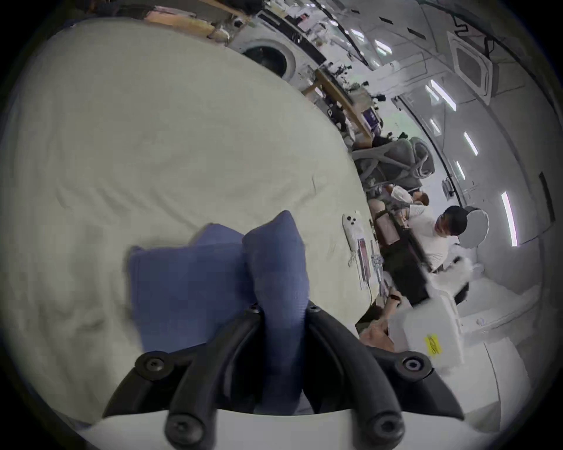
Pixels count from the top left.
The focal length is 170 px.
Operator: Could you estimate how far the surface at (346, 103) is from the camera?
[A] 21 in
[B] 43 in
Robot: B
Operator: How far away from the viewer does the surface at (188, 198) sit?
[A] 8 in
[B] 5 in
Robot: A
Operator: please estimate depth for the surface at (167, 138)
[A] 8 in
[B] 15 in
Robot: A
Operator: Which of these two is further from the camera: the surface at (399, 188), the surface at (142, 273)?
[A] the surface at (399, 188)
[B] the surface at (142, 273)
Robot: A
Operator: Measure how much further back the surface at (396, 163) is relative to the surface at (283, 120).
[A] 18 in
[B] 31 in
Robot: A
